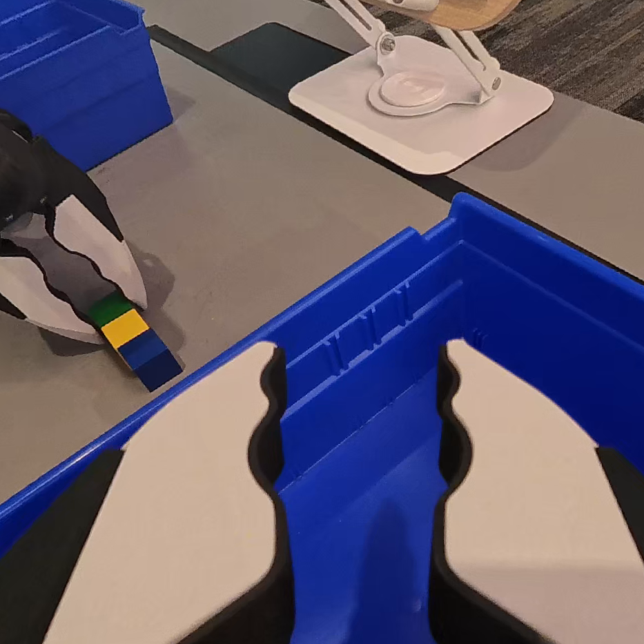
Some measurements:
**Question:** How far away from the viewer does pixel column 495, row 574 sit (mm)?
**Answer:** 68mm

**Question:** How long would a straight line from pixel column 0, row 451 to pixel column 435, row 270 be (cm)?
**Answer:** 29.3cm

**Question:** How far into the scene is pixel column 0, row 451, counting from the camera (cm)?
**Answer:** 36.3cm

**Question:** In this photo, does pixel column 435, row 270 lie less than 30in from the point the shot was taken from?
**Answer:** yes

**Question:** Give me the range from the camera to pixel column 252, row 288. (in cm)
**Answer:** 42.0cm

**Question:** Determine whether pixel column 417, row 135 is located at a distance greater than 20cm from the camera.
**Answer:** yes

